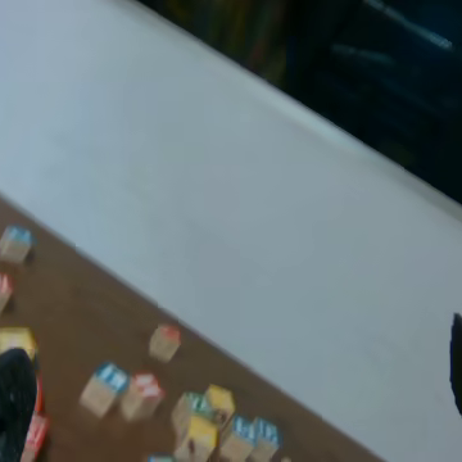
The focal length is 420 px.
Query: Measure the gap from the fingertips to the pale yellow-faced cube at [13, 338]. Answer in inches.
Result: 14.1 inches.
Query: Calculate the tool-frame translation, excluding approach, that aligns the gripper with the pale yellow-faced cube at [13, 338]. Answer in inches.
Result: Left by 8.1 inches; down by 7.1 inches.
